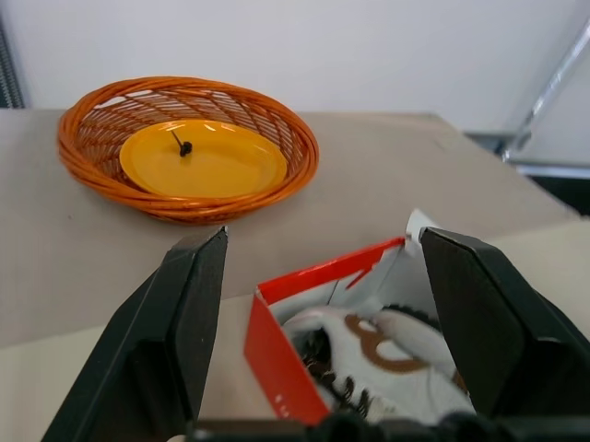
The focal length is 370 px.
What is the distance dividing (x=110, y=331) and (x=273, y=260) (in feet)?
0.98

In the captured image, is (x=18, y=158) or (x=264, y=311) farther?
(x=18, y=158)

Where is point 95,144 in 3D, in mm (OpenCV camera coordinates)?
(-209, -85, 385)

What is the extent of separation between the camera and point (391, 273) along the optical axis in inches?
12.44

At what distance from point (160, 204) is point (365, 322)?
0.20 metres

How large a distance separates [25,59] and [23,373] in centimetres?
62.1

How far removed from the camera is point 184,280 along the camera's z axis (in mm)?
71

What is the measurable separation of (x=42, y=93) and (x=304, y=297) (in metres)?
0.69

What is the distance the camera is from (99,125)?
40.1cm

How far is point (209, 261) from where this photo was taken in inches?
3.33

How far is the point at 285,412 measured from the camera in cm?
24.0

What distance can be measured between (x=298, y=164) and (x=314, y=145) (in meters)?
0.03

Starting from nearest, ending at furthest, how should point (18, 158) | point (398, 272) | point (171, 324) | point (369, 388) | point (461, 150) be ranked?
point (171, 324) < point (369, 388) < point (398, 272) < point (18, 158) < point (461, 150)

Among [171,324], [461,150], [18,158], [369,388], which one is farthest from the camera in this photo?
[461,150]

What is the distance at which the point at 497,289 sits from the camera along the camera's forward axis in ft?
0.23

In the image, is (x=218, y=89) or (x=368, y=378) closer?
(x=368, y=378)

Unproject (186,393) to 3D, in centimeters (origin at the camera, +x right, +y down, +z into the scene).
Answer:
(-1.9, 3.1, 6.7)

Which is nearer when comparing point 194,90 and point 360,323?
point 360,323

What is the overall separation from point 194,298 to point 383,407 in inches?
7.31

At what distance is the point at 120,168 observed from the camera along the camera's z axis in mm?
388

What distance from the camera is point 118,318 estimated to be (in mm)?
65

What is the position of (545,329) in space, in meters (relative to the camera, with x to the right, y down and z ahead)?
(0.043, 0.018, 0.061)

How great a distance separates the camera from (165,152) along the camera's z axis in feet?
1.42
